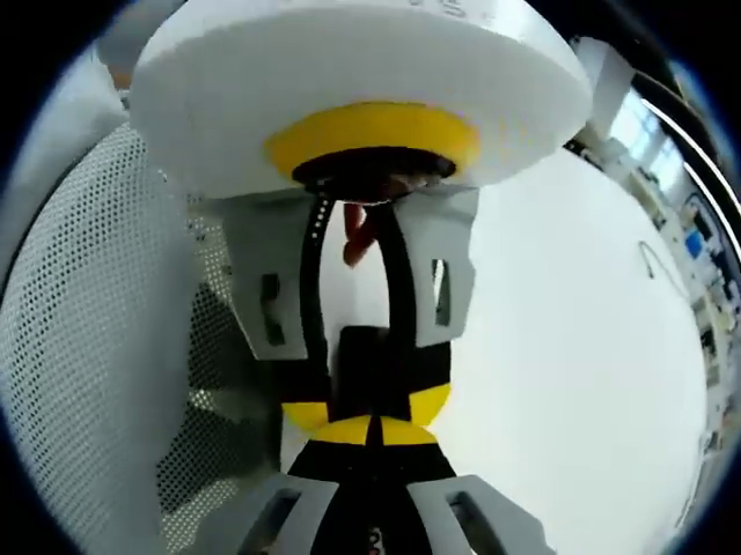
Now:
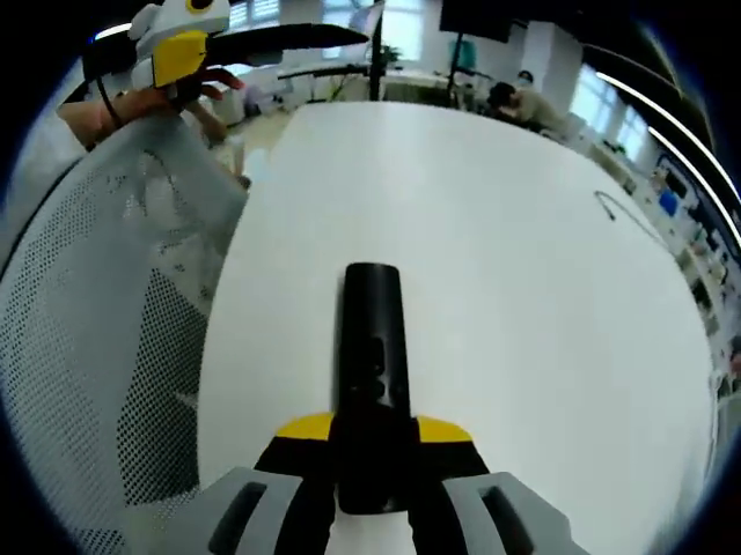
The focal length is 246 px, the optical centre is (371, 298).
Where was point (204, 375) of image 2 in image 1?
[283, 451]
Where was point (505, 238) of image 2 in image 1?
[574, 310]
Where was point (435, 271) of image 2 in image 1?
[521, 350]
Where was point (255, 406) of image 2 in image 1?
hidden
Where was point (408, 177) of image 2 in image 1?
[493, 220]
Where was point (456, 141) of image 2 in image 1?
[527, 172]
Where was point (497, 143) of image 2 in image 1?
[560, 178]
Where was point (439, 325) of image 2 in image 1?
[518, 409]
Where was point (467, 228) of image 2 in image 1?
[546, 297]
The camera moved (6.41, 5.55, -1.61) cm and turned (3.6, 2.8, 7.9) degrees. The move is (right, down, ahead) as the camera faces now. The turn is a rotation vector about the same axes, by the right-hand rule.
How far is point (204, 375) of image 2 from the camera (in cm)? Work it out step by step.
In image 1: (283, 451)
Lens distortion: too large to triangulate
Estimated depth ≈ 12.7 cm
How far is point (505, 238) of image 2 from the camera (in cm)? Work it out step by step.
In image 1: (574, 310)
Lens distortion: too large to triangulate
Estimated depth ≈ 20.9 cm
